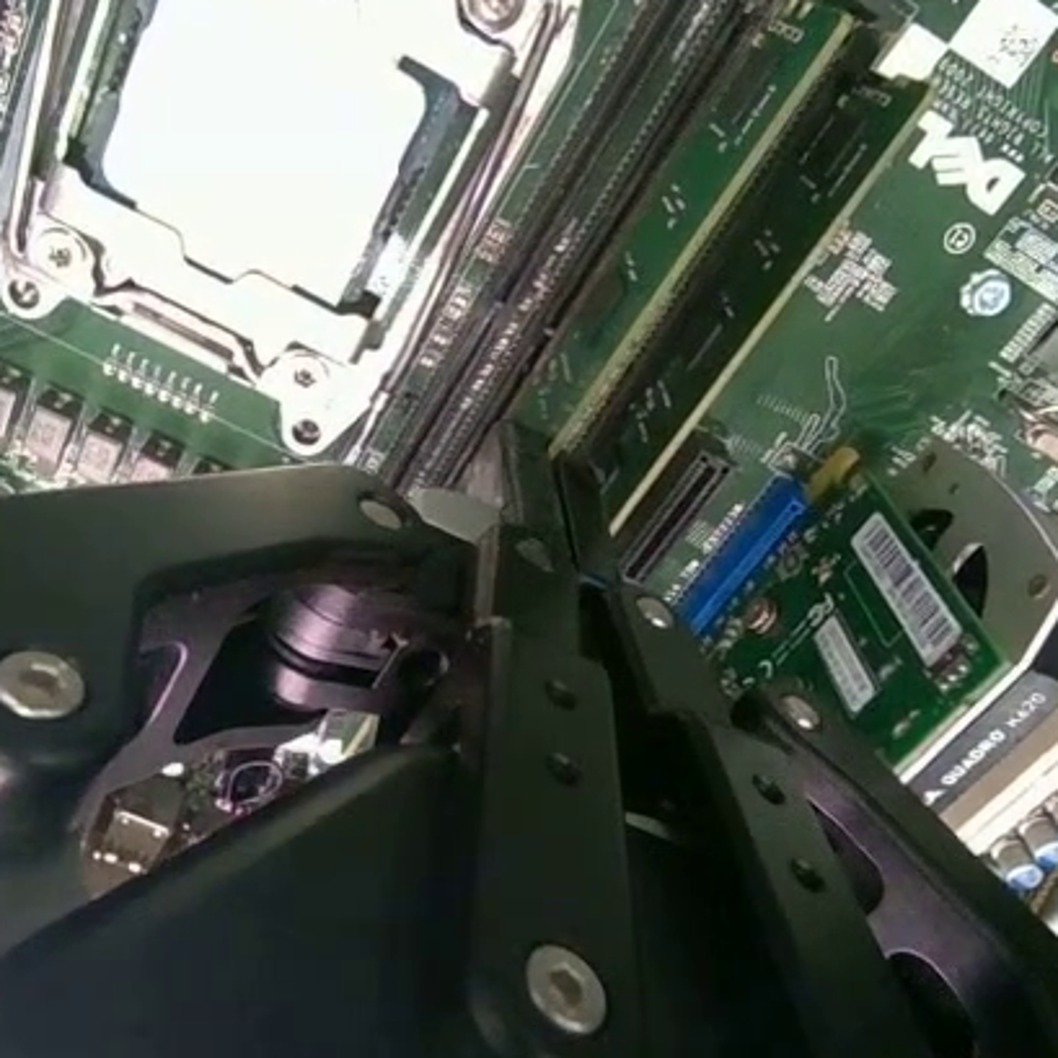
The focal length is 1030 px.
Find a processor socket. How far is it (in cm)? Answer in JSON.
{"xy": [296, 107], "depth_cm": 15.9}
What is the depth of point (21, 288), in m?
0.185
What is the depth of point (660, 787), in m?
0.104
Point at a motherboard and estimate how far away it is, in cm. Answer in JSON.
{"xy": [785, 215], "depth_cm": 15.8}
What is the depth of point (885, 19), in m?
0.154
